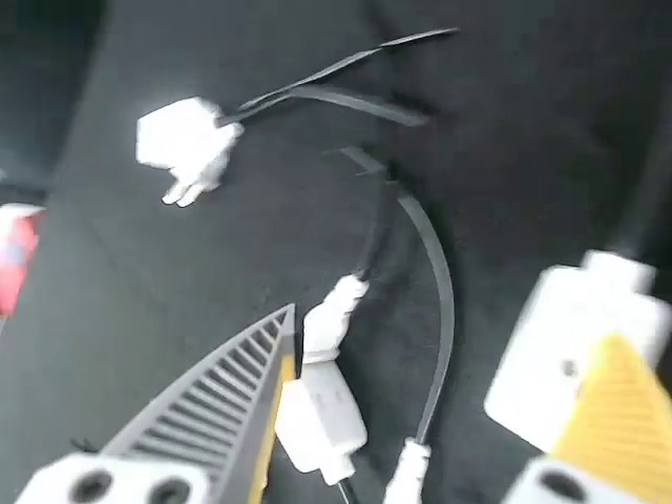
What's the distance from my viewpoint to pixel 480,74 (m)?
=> It's about 0.183 m away.
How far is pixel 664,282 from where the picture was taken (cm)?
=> Roughly 13.7 cm.
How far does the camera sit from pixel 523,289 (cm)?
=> It's roughly 16.2 cm from the lens.
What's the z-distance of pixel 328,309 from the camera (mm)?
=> Roughly 189 mm from the viewpoint.
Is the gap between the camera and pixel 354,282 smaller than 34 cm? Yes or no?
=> Yes.
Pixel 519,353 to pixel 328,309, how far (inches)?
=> roughly 2.9 in
